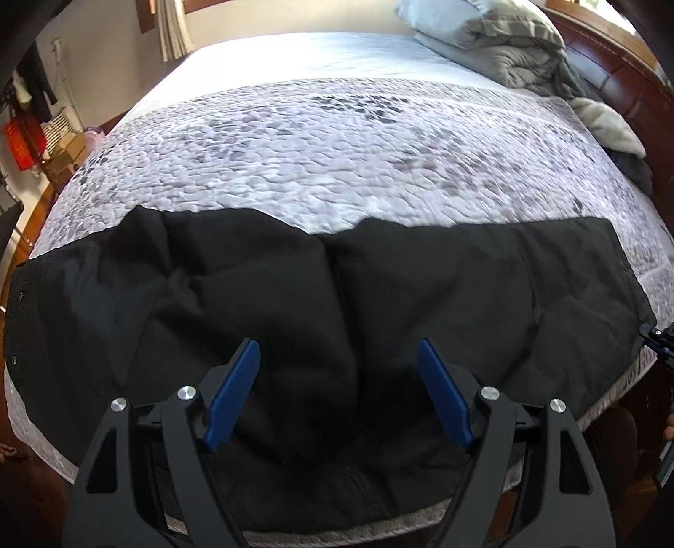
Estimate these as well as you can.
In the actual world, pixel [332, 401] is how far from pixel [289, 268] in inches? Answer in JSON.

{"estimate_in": 3.3}

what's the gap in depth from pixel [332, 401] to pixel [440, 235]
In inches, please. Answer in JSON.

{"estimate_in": 2.4}

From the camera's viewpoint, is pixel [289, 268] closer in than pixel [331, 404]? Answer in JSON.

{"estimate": false}

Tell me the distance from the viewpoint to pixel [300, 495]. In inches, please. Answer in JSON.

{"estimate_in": 4.2}

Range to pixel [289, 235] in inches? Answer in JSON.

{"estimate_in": 6.8}

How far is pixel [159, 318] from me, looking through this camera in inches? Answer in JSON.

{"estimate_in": 5.5}

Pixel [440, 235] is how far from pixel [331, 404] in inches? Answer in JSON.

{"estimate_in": 5.6}

